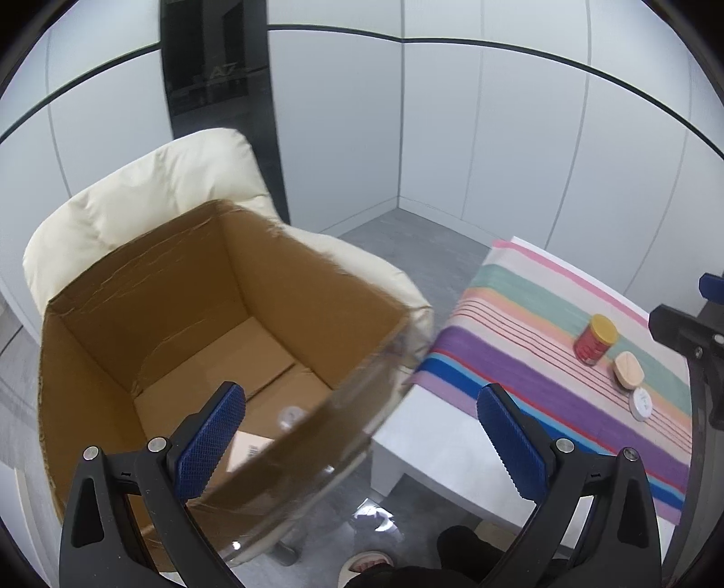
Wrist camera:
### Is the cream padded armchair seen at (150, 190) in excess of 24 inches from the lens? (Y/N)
N.

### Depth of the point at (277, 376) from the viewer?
That's 14.4 inches.

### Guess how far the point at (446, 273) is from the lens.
Somewhere near 46.5 inches.

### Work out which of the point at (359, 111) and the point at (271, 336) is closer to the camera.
the point at (271, 336)

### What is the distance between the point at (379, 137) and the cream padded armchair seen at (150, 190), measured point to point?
My estimate is 45.5 inches.

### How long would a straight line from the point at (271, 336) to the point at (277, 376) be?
That's roughly 3.0 inches.

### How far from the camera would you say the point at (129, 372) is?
Roughly 11.9 inches from the viewpoint.

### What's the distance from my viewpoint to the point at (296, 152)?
About 37.5 inches.

